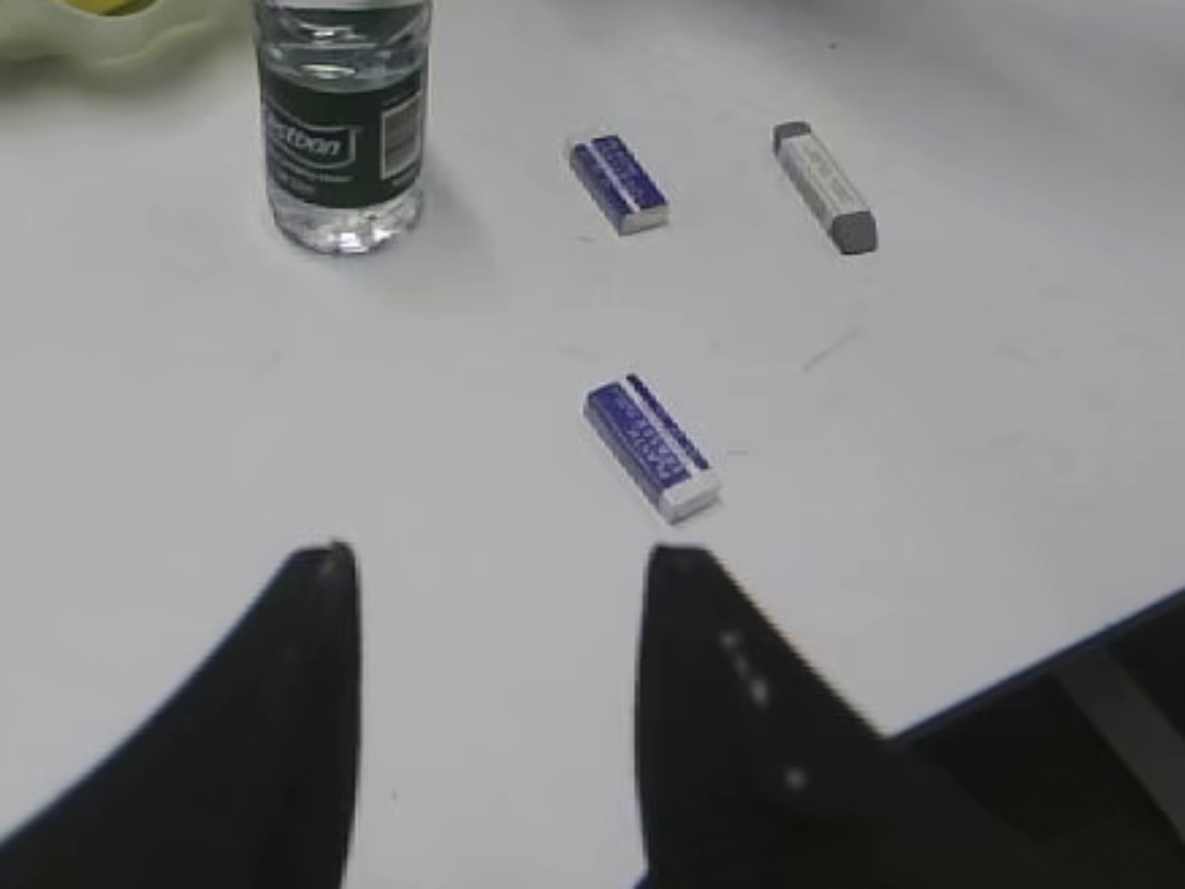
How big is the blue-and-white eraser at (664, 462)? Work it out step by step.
Physical size ~ 5.0 cm
Endpoints: (604, 385), (699, 507)
Size in pixels = sqrt((699 - 604)**2 + (507 - 385)**2) = 155 px
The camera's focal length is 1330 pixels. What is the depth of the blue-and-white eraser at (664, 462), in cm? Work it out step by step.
Depth = focal length * physical size / size in pixels = 1330 * 5.0 / 155 = 42.9 cm
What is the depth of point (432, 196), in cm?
51.1
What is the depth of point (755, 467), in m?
0.434
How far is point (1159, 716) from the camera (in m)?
1.062
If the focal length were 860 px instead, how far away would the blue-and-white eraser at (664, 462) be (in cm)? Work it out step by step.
Depth = focal length * physical size / size in pixels = 860 * 5.0 / 155 = 27.7 cm
